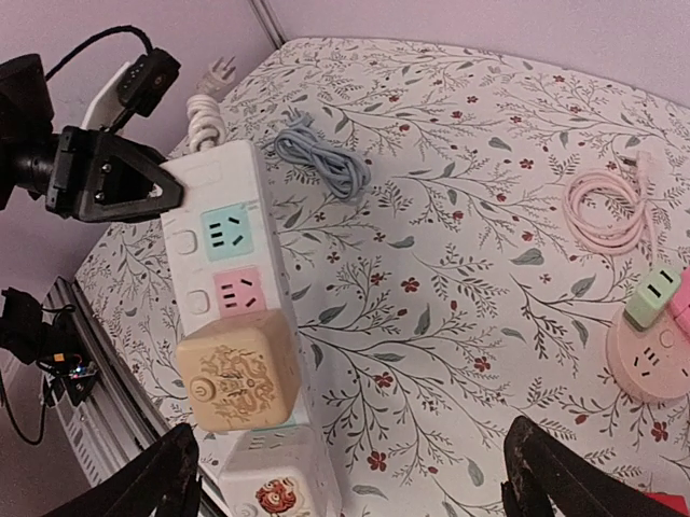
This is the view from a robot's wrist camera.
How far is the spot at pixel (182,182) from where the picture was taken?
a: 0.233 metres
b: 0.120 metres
a: 0.233 metres
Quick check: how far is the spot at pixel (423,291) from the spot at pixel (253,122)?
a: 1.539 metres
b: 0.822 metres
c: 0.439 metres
c: 0.439 metres
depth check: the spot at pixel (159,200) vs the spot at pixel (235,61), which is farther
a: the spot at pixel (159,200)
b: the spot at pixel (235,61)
b: the spot at pixel (235,61)
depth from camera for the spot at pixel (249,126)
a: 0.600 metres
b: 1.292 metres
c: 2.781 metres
a: 0.600 metres
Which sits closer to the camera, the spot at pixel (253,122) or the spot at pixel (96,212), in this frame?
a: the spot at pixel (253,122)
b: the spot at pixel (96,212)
b: the spot at pixel (96,212)
